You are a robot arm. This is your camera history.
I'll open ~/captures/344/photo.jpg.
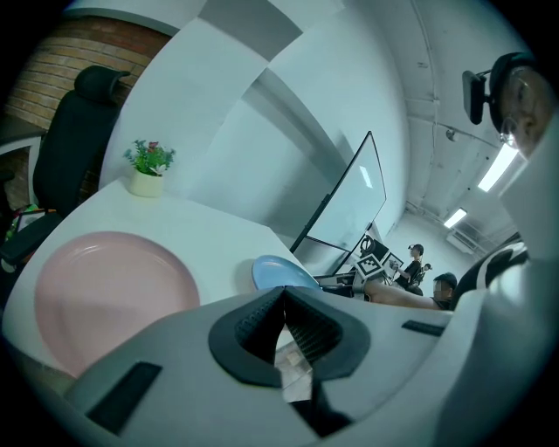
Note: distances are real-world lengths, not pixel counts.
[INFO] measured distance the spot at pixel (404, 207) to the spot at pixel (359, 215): 14.1 feet
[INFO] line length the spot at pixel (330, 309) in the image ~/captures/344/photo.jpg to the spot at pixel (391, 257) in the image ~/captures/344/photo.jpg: 10.7 feet
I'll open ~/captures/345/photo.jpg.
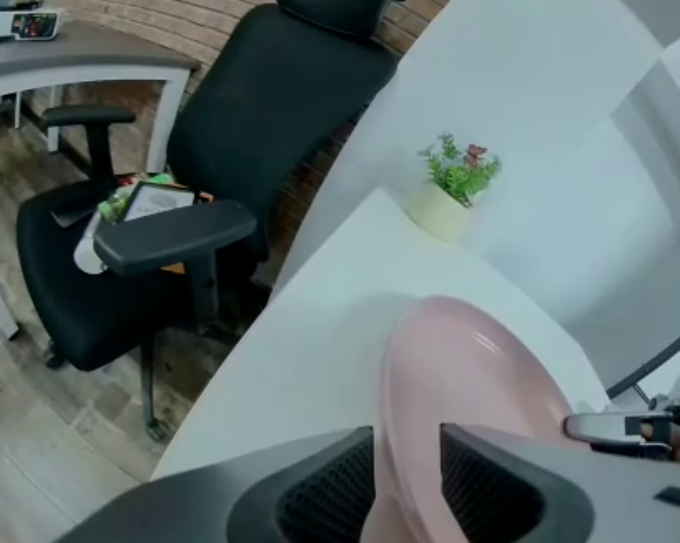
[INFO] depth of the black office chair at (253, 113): 1.8 feet
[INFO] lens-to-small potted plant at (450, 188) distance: 1.3 feet
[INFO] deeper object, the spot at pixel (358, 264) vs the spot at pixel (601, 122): the spot at pixel (601, 122)
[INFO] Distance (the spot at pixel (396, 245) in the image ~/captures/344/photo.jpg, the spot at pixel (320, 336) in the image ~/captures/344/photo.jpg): 18.0 feet
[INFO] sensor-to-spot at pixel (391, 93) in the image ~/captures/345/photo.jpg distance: 1.6 feet
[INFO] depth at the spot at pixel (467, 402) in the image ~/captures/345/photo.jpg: 0.6 feet
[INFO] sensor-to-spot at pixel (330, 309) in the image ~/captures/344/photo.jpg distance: 0.2 feet
